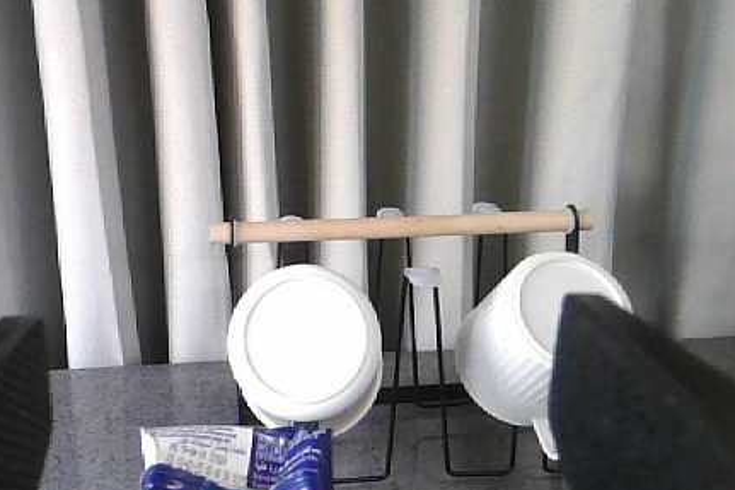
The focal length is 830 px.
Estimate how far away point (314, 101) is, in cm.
63.6
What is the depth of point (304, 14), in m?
0.626
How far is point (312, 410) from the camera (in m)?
0.451
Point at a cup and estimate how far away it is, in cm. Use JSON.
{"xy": [505, 349], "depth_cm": 47.8}
